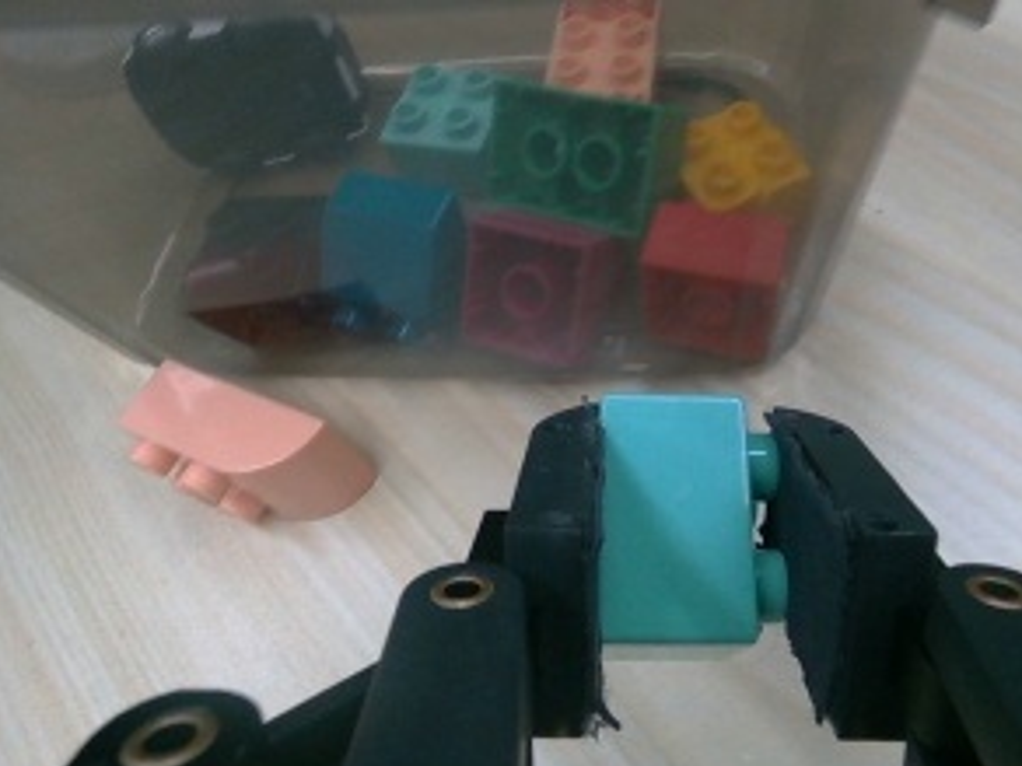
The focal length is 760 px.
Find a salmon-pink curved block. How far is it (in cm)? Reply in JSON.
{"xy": [250, 449], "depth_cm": 16.7}
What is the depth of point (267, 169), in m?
0.135
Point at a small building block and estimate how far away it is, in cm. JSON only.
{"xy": [677, 519], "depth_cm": 9.4}
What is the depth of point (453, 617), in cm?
6.7
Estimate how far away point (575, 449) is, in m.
0.090
